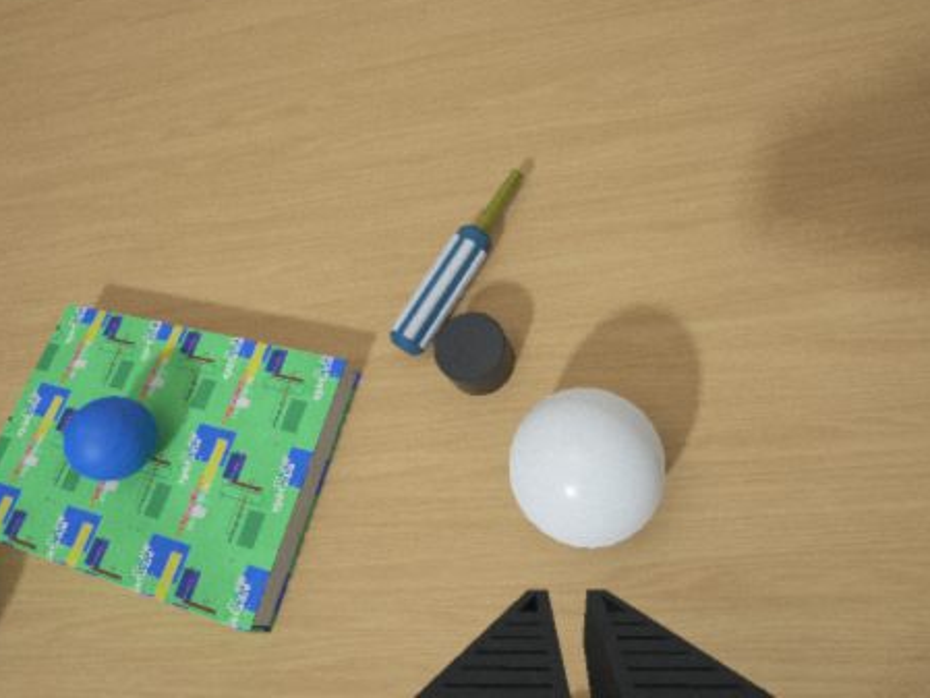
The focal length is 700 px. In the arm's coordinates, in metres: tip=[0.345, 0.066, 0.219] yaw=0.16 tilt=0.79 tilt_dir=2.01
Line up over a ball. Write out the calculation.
Ball: at (587, 467)
Where the gripper would land, going straight down: (618, 620)
Gap right in the picture ≈ -0.003 m
Gap up in the picture ≈ 0.054 m
Picture right, in the arm's axes = (cos(yaw), sin(yaw)) = (cos(0.16), sin(0.16)) = (0.987, 0.159)
Picture up, in the arm's axes = (-sin(yaw), cos(yaw)) = (-0.159, 0.987)
Move = gap right × picture right + gap up × picture up = -0.003 × (0.987, 0.159) + 0.054 × (-0.159, 0.987) = (-0.012, 0.053) m
Goal = tip + move = (0.345, 0.066) + (-0.012, 0.053) = (0.333, 0.119) m
Distance to move = √((-0.012)² + 0.053²) = 0.054 m
Lined up already (within 0.02 m)? 0.054 ≥ 0.02, so no
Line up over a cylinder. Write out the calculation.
Cylinder: at (475, 353)
Where the gripper would land, going straight down: (618, 620)
Gap right in the picture ≈ -0.060 m
Gap up in the picture ≈ 0.120 m
Picture right, in the arm's axes = (cos(yaw), sin(yaw)) = (cos(0.16), sin(0.16)) = (0.987, 0.159)
Picture up, in the arm's axes = (-sin(yaw), cos(yaw)) = (-0.159, 0.987)
Move = gap right × picture right + gap up × picture up = -0.060 × (0.987, 0.159) + 0.120 × (-0.159, 0.987) = (-0.078, 0.109) m
Goal = tip + move = (0.345, 0.066) + (-0.078, 0.109) = (0.267, 0.175) m
Distance to move = √((-0.078)² + 0.109²) = 0.134 m
Lined up already (within 0.02 m)? 0.134 ≥ 0.02, so no
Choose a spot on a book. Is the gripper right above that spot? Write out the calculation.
Book: at (199, 475)
Where the gripper would land, going straight down: (618, 620)
Gap right in the picture ≈ -0.206 m
Gap up in the picture ≈ 0.068 m
Picture right, in the arm's axes = (cos(yaw), sin(yaw)) = (cos(0.16), sin(0.16)) = (0.987, 0.159)
Picture up, in the arm's axes = (-sin(yaw), cos(yaw)) = (-0.159, 0.987)
Move = gap right × picture right + gap up × picture up = -0.206 × (0.987, 0.159) + 0.068 × (-0.159, 0.987) = (-0.214, 0.034) m
Goal = tip + move = (0.345, 0.066) + (-0.214, 0.034) = (0.131, 0.100) m
Distance to move = √((-0.214)² + 0.034²) = 0.217 m
Lined up (within 0.02 m)? 0.217 ≥ 0.02, so no
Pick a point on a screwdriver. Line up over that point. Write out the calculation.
Screwdriver: at (450, 276)
Where the gripper would land, going straight down: (618, 620)
Gap right in the picture ≈ -0.075 m
Gap up in the picture ≈ 0.166 m
Picture right, in the arm's axes = (cos(yaw), sin(yaw)) = (cos(0.16), sin(0.16)) = (0.987, 0.159)
Picture up, in the arm's axes = (-sin(yaw), cos(yaw)) = (-0.159, 0.987)
Move = gap right × picture right + gap up × picture up = -0.075 × (0.987, 0.159) + 0.166 × (-0.159, 0.987) = (-0.100, 0.152) m
Goal = tip + move = (0.345, 0.066) + (-0.100, 0.152) = (0.245, 0.218) m
Distance to move = √((-0.100)² + 0.152²) = 0.182 m
Lined up already (within 0.02 m)? 0.182 ≥ 0.02, so no
